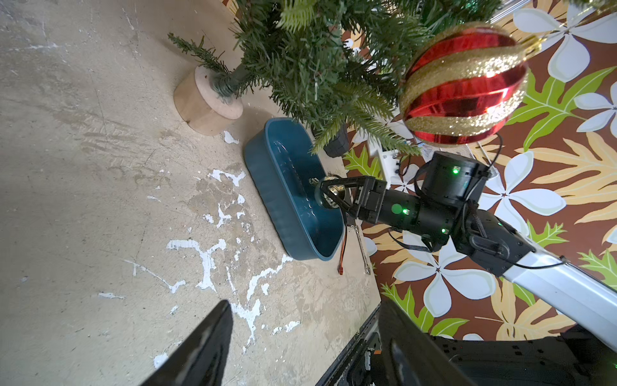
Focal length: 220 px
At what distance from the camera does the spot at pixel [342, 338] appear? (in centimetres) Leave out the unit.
44.6
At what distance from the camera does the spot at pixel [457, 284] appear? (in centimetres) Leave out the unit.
65.9
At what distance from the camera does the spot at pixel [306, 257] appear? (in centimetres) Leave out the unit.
35.6
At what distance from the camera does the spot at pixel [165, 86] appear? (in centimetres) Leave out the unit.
28.2
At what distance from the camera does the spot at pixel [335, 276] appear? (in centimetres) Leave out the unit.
50.1
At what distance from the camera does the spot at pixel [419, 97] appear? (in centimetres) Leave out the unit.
14.7
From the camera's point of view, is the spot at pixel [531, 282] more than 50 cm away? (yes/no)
no
